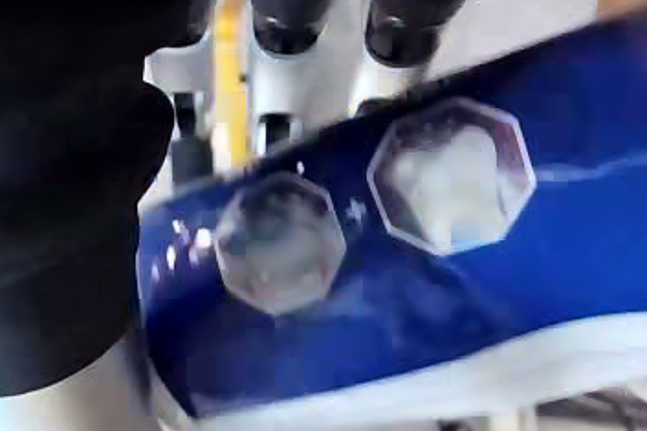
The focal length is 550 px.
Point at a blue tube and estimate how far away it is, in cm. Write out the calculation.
Position in the image: (514, 213)
Edges: (477, 66), (574, 321)
Apparent size = sqrt((574 - 477)^2 + (321 - 66)^2) = 273 px
Real size: about 4.5 cm
Distance = focal length * real size / apparent size = 550 * 4.5 / 273 = 9.1 cm
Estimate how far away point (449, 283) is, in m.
0.092
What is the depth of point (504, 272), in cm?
8.8
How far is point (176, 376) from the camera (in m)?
0.108
